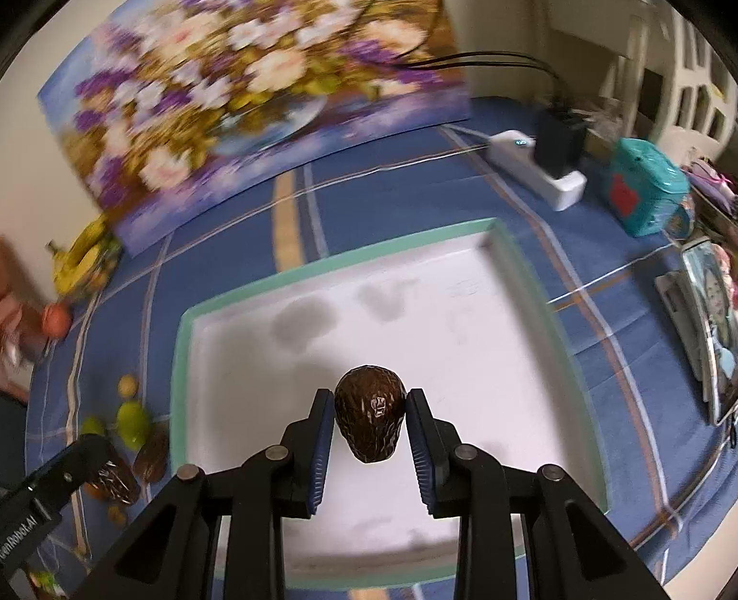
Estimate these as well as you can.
From the camera, point (x=508, y=358) is more distant than the brown ribbed fruit seen at (x=371, y=422) by 8cm.
From the camera, the white power strip seen at (x=536, y=169) is more distant than point (x=369, y=420) by 14cm.
From the camera, point (x=469, y=233) is more distant than point (x=401, y=555) by 9cm.
